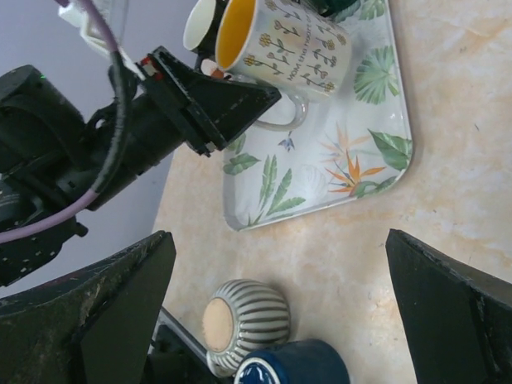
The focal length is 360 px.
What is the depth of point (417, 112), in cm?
37.0
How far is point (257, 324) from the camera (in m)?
0.386
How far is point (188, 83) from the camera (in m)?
0.307
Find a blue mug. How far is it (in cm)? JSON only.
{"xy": [300, 362], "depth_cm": 33.7}
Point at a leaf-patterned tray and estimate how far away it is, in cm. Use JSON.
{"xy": [302, 170], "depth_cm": 46.0}
